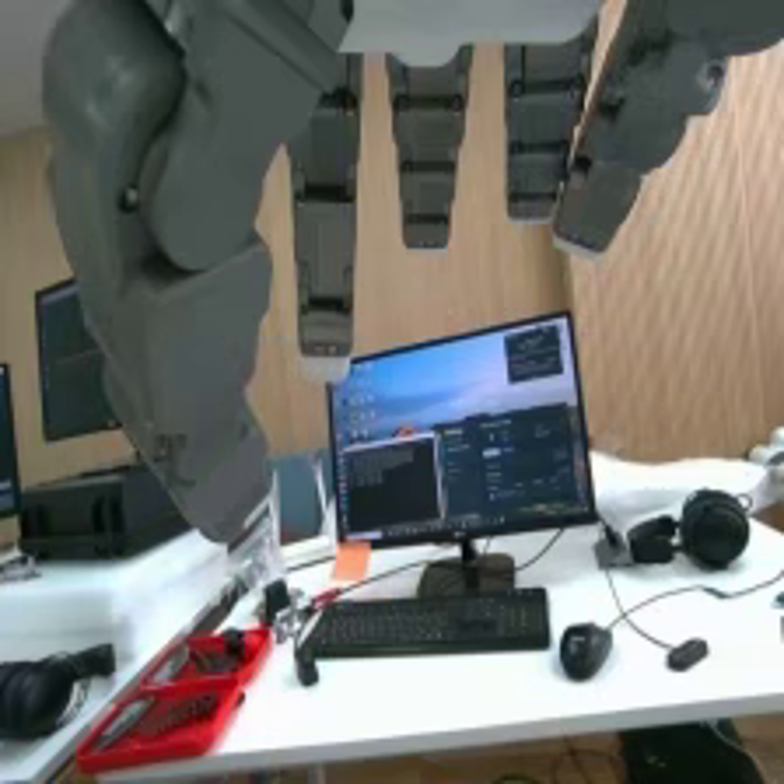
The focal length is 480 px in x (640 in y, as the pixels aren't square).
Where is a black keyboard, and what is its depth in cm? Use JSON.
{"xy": [516, 617], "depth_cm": 83.4}
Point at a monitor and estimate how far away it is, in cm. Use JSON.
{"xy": [75, 404], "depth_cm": 128.9}
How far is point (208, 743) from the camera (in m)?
0.672
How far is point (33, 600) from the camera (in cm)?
100.3
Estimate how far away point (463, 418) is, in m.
1.029
